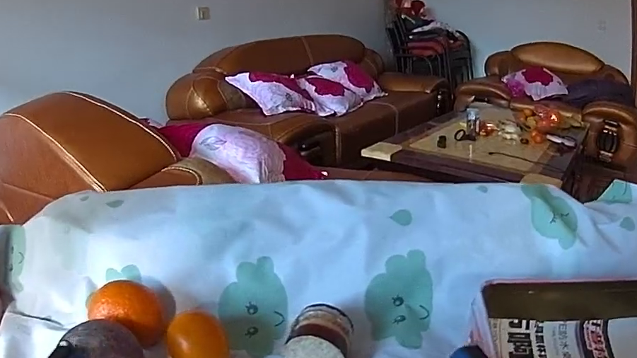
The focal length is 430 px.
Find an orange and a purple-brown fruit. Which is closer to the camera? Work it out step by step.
Orange: pixel (198, 347), depth ≈ 22.8 cm
Purple-brown fruit: pixel (111, 350), depth ≈ 20.3 cm
Compare the depths: 20.3 < 22.8
Answer: purple-brown fruit
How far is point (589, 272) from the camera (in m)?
0.217
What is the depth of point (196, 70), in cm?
262.8
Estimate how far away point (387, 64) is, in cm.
409.2
